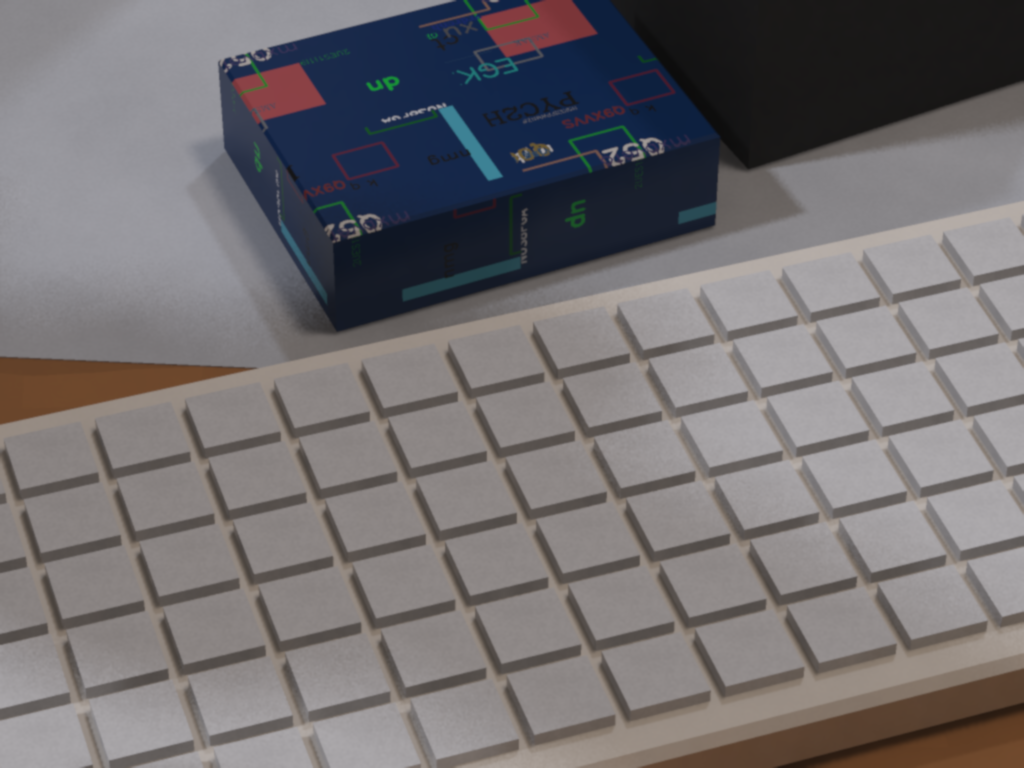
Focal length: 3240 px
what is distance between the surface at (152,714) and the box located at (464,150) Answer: 16.9 cm
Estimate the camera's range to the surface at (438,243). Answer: 70.4 cm
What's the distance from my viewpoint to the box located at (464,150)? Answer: 71.4 cm
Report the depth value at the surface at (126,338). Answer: 70.8 cm
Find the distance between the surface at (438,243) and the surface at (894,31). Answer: 12.3 cm
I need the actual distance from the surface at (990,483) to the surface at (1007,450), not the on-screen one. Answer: 1.1 cm
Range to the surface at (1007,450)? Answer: 65.6 cm
